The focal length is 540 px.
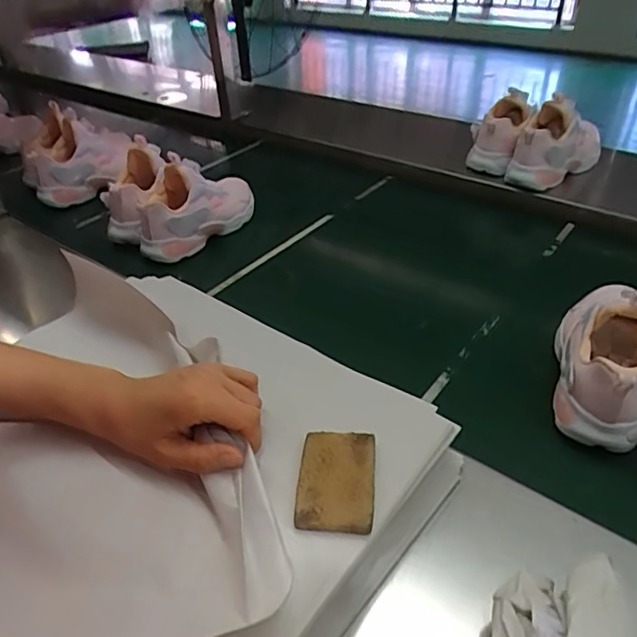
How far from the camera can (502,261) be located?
3.243 feet

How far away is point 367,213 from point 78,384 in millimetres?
806

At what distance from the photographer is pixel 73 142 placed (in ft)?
2.912

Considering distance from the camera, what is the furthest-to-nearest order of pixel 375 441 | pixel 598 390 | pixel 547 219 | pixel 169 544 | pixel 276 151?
pixel 276 151 → pixel 547 219 → pixel 598 390 → pixel 375 441 → pixel 169 544

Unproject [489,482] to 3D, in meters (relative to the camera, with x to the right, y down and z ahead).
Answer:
(0.138, 0.132, 0.433)

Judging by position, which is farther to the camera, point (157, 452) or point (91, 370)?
point (91, 370)

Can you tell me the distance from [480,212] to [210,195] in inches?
17.56

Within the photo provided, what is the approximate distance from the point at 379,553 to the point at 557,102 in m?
0.717

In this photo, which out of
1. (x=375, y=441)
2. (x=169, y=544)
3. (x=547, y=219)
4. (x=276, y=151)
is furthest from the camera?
(x=276, y=151)

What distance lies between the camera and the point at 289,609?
29.3 cm

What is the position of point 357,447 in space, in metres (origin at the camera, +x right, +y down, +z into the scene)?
(0.028, 0.092, 0.381)

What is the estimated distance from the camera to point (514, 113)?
0.866m

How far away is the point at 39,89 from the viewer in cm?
155.4

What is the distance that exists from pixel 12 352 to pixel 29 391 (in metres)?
0.038

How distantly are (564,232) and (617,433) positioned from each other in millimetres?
420

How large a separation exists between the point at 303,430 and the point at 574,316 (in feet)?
1.133

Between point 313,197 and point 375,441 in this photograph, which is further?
point 313,197

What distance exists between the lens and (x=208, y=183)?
78.4 centimetres

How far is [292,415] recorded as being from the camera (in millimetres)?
408

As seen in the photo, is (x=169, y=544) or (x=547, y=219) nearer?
(x=169, y=544)

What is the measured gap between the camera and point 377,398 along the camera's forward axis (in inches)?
16.86

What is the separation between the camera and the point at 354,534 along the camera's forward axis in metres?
0.338

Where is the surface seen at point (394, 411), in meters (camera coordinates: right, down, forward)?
(0.058, 0.072, 0.412)
